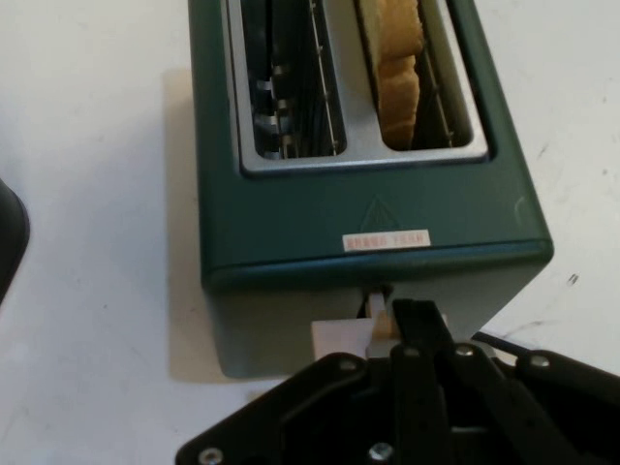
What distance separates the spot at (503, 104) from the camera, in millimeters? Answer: 232 mm
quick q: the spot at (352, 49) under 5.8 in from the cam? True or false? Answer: False
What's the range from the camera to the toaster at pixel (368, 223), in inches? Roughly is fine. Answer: 8 in
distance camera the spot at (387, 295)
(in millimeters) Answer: 215 mm
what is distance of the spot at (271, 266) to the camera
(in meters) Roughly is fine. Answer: 0.20 m
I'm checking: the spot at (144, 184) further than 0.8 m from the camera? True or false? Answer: False
